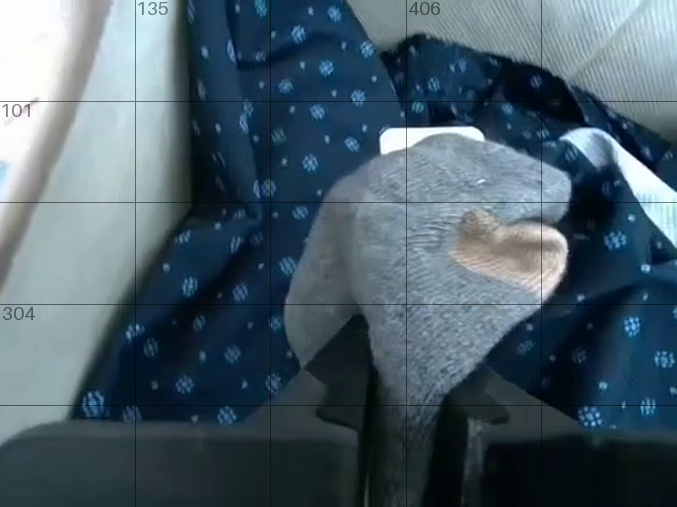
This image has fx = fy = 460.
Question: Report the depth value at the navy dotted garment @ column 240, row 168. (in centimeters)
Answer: About 14.2 centimeters

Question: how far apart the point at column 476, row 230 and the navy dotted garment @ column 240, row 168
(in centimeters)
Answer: About 8.5 centimeters

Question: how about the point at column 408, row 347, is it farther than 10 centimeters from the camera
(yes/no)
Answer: No

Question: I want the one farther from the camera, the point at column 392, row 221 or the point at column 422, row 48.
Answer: The point at column 422, row 48

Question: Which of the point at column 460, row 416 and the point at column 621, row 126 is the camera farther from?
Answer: The point at column 621, row 126

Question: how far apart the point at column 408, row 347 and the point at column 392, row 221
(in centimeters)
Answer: About 2.3 centimeters

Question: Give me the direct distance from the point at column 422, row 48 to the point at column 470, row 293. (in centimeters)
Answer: About 15.0 centimeters

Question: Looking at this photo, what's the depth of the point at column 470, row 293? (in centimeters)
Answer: About 7.7 centimeters

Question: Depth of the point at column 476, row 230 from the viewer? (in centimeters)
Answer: About 8.1 centimeters

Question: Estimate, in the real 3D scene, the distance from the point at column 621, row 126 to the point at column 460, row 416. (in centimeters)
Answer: About 20.3 centimeters

